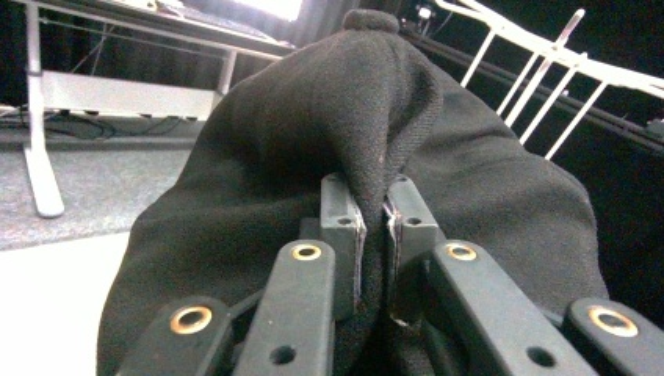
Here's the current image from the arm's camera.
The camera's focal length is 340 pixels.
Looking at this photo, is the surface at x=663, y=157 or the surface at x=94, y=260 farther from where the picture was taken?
the surface at x=663, y=157

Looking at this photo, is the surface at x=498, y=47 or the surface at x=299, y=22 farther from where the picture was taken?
the surface at x=299, y=22

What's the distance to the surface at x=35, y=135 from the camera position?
1.33 meters

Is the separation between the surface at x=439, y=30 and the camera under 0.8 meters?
no

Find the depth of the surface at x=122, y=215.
1.32 meters

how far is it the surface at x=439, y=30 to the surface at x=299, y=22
0.78 meters

